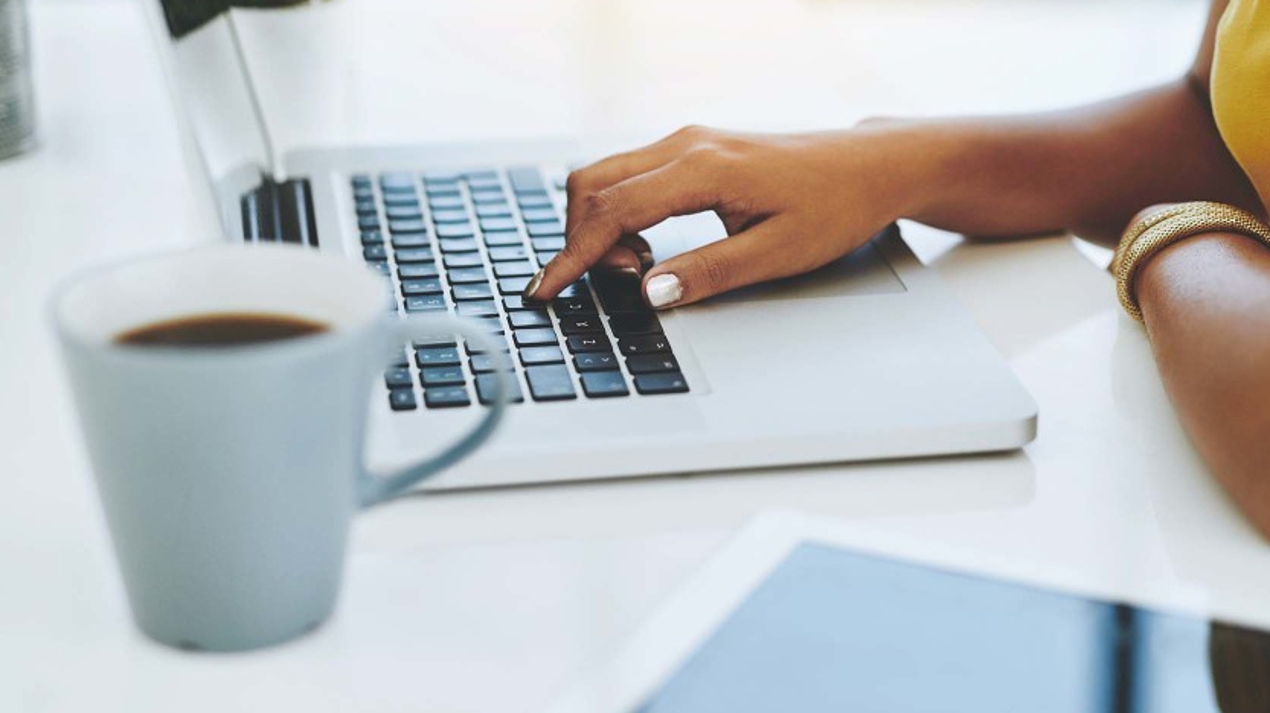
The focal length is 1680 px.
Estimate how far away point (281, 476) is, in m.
0.513
